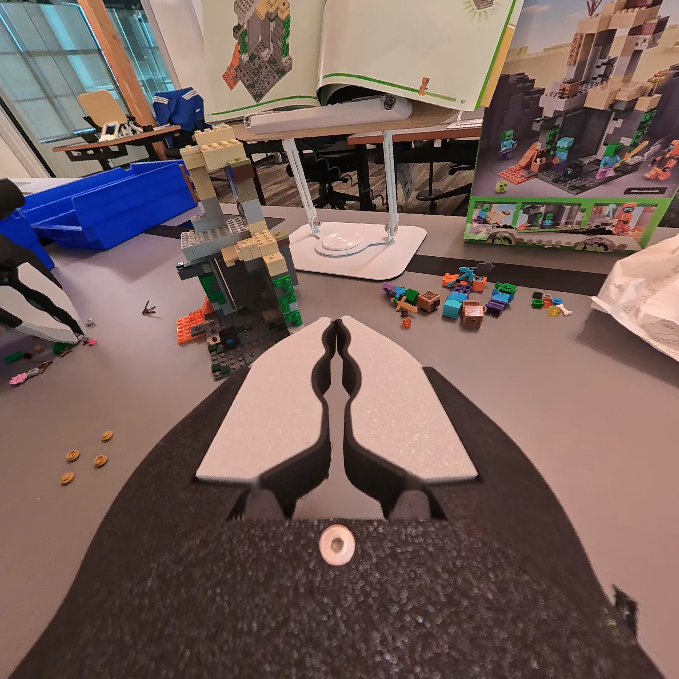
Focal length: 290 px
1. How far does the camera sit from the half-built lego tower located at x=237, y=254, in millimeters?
250
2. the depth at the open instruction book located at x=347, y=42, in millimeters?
256
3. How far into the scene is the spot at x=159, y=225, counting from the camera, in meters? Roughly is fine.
0.68
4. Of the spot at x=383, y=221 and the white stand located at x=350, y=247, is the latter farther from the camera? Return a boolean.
false
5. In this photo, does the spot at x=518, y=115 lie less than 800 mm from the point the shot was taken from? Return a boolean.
true
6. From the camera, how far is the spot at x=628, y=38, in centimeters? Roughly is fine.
25
